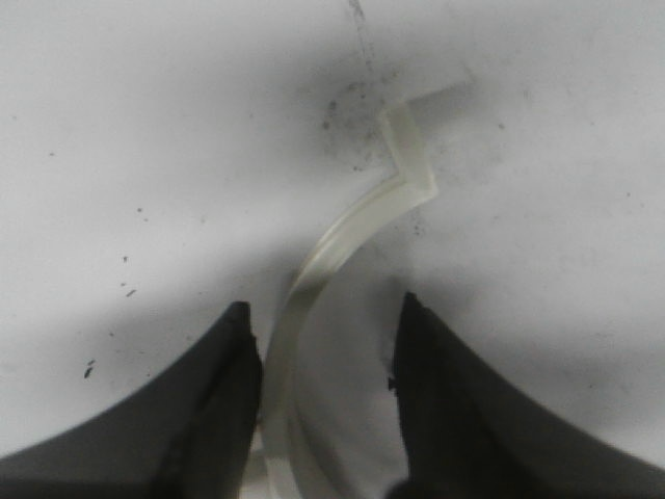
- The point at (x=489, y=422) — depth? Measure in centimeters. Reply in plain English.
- The range from the camera to the point at (x=489, y=422) is 7.3cm.
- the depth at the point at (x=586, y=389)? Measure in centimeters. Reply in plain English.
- Measured from the camera, the point at (x=586, y=389) is 13.4cm away.
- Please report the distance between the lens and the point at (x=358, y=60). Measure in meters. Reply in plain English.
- The estimated depth of the point at (x=358, y=60) from the camera is 0.123m.
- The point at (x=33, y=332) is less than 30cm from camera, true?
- yes
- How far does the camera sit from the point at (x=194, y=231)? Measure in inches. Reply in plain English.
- In this image, the depth of the point at (x=194, y=231) is roughly 5.2in.
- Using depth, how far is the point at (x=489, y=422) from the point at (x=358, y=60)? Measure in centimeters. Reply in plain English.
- A straight line from the point at (x=489, y=422) to the point at (x=358, y=60) would be 8.6cm long.
